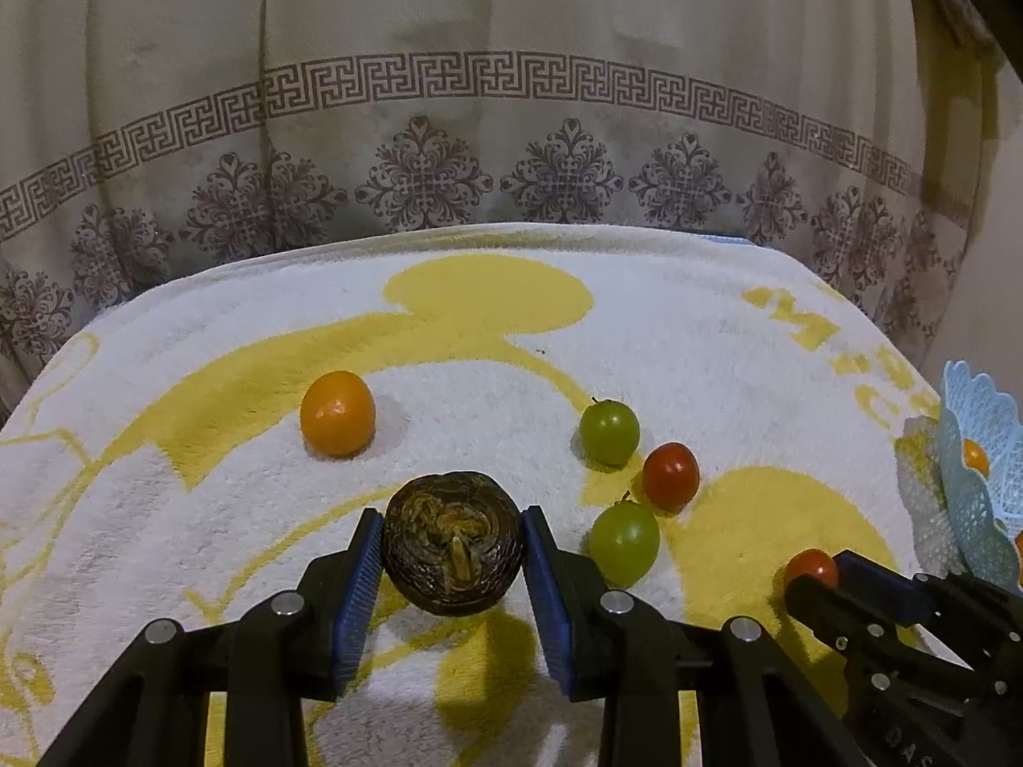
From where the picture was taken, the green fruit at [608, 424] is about 19 centimetres away.
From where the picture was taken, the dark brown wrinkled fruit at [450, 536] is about 10 centimetres away.
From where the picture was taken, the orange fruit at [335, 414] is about 19 centimetres away.
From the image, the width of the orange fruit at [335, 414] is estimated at 4 centimetres.
